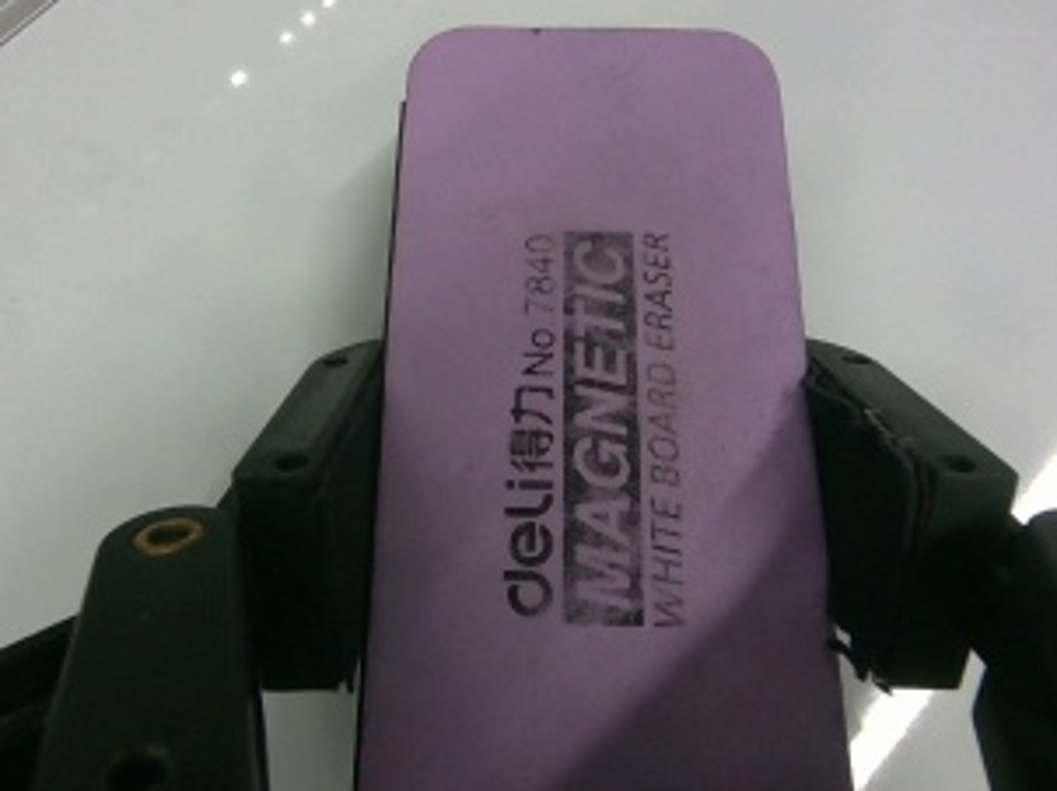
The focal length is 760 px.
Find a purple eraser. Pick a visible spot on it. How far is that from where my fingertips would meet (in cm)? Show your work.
Where the fingertips would meet: pixel (579, 422), depth ≈ 11.4 cm
Purple eraser: pixel (600, 659), depth ≈ 7.5 cm
Ahead = object depth - fingertip depth = 7.5 - 11.4 = -3.9 cm
Right of the fingertips ≈ -0.1 cm
Down from the fingertips ≈ 2.1 cm
Straight-line distance = sqrt(ahead^2 + right^2 + down^2) = sqrt((-3.9)^2 + (-0.1)^2 + 2.1^2) = 4.4 cm
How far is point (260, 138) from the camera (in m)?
0.14
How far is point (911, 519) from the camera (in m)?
0.07
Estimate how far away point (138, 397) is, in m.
0.12
